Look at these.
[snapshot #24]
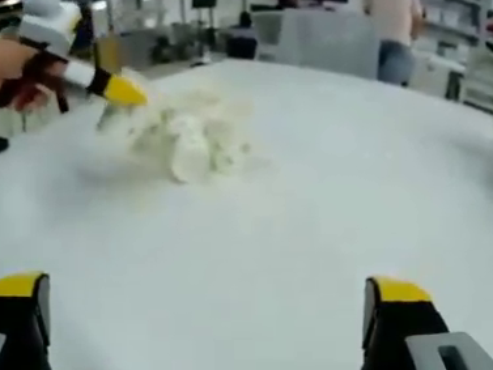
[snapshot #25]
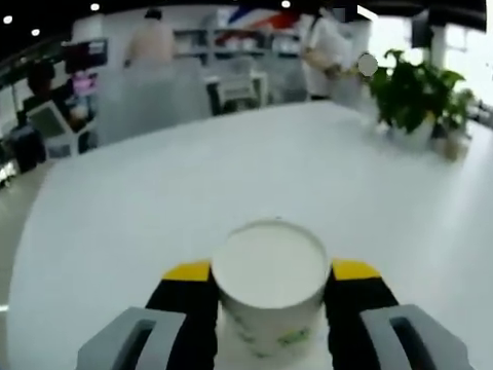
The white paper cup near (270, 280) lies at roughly 86 mm from the camera.
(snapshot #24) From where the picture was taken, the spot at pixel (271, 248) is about 280 mm away.
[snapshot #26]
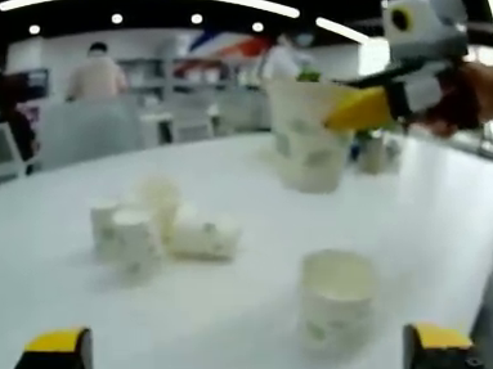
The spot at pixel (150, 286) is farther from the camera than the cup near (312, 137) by 120 mm.
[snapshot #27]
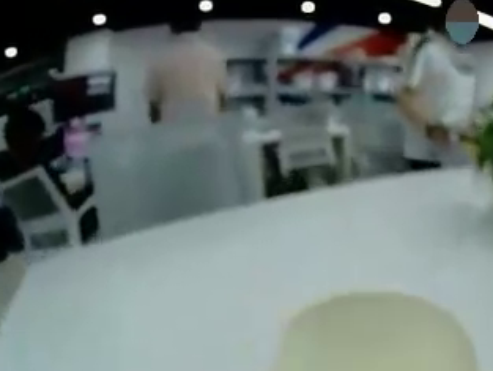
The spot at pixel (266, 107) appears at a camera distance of 5135 mm.
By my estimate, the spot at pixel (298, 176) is 2825 mm from the camera.
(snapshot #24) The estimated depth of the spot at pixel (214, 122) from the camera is 352 mm.
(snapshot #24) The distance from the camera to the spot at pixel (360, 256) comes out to 269 mm.
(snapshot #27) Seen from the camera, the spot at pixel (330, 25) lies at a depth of 5241 mm.
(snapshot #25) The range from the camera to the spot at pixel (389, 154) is 514 mm.
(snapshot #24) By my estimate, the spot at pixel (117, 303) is 211 mm from the camera.
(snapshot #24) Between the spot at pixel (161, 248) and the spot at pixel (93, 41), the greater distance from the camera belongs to the spot at pixel (93, 41).
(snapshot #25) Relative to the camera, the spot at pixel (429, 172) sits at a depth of 423 mm.
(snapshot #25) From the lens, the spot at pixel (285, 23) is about 4672 mm away.
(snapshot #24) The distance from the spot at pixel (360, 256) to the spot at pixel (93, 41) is 6036 mm.
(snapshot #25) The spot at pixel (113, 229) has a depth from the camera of 324 mm.
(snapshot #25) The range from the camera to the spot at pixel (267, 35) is 4395 mm.
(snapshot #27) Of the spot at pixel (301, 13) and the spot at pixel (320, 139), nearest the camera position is the spot at pixel (320, 139).
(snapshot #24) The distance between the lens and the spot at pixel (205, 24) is 5043 mm.
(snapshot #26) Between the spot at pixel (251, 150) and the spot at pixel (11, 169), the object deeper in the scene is the spot at pixel (11, 169).
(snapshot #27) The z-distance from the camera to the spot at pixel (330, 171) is 2873 mm.
